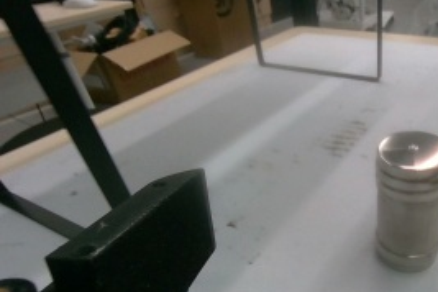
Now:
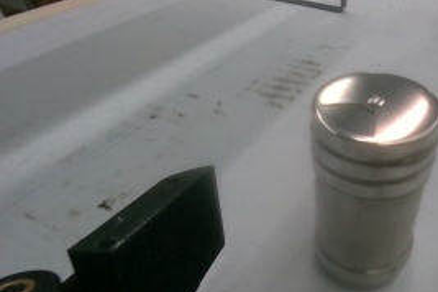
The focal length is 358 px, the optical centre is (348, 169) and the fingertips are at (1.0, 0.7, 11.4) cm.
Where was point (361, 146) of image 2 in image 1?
[406, 171]
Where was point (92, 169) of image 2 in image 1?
[218, 202]
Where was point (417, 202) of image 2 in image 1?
out of view
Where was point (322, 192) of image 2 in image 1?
[382, 202]
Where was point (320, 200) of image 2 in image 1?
[380, 208]
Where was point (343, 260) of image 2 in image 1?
[395, 248]
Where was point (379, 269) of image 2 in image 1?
[418, 255]
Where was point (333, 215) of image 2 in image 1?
[389, 216]
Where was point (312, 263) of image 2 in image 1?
[373, 255]
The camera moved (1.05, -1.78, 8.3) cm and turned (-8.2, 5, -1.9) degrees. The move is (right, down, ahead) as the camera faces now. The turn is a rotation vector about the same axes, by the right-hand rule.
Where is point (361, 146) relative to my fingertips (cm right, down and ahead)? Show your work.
Same point in image 1: (406, 171)
Lens distortion: small
Without the rotation = (406, 171) rotated by (8.2, -5, 1.9) degrees = (375, 121)
Parallax in y = 121 − 146 = -25 px
Pixels from centre = 121 − 169 = -48 px
Depth = (focal length × move down − pixels from centre × move ahead) ÷ parallax = (358 × (-1.78) − (-48) × 8.3) ÷ (-25) = (-637.24 − (-398.4)) ÷ (-25) = -238.84 ÷ (-25) = 9.6 cm
Right of the camera = (x − centre x) × depth ÷ focal length = (361 − 348) × 9.6 ÷ 358 = 0.3 cm
Down from the camera = (y − centre y) × depth ÷ focal length = (146 − 169) × 9.6 ÷ 358 = -0.6 cm
From the fingertips = (right, down, depth) − fingertips = (0.3, -0.6, 9.6) − (1.0, 0.7, 11.4) = (-0.7, -1.3, -1.8) cm
Would closing now pinch that exact spot? no
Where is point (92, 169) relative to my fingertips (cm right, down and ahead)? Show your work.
Same point in image 1: (218, 202)
Lens distortion: small
Without the rotation = (218, 202) rotated by (8.2, -5, 1.9) degrees = (181, 146)
Parallax in x = 181 − 92 = 89 px
Pixels from centre = 181 − 348 = -167 px
Depth = (focal length × move right − pixels from centre × move ahead) ÷ parallax = (358 × 1.05 − (-167) × 8.3) ÷ 89 = (375.9 − (-1386.1)) ÷ 89 = 1762 ÷ 89 = 19.8 cm
Right of the camera ≈ -14.3 cm
Down from the camera ≈ 0.0 cm
From the fingertips = (right, down, depth) − fingertips = (-14.3, 0.0, 19.8) − (1.0, 0.7, 11.4) = (-15.3, -0.7, 8.4) cm
Would closing now pinch that exact spot? no
